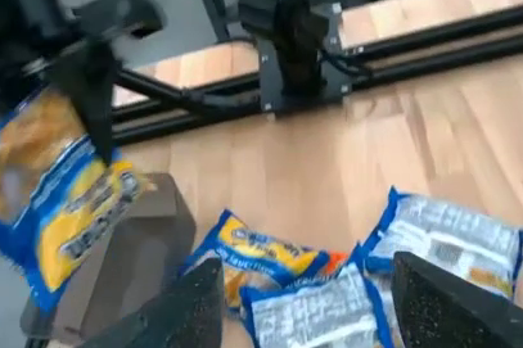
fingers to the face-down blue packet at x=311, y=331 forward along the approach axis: 20.8 centimetres
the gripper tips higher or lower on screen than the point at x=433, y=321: higher
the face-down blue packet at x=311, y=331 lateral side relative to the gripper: right
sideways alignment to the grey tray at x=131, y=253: 16.4 centimetres to the left
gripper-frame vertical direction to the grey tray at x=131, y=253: down
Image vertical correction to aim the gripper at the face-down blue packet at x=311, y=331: down
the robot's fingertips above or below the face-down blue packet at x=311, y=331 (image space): above
